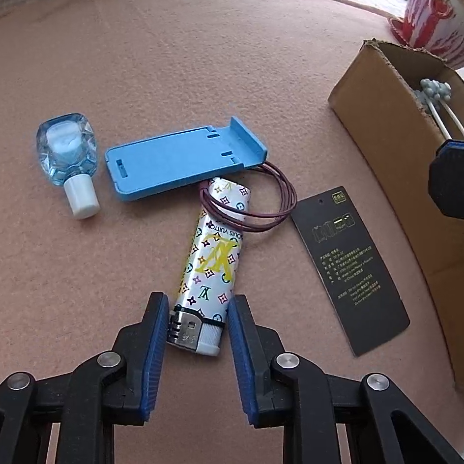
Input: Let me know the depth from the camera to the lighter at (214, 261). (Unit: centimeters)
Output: about 13.1 cm
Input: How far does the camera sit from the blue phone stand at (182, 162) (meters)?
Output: about 0.147 m
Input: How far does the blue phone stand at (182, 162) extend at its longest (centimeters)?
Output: about 7.9 cm
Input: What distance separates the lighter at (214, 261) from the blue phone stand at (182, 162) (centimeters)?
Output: about 5.1 cm
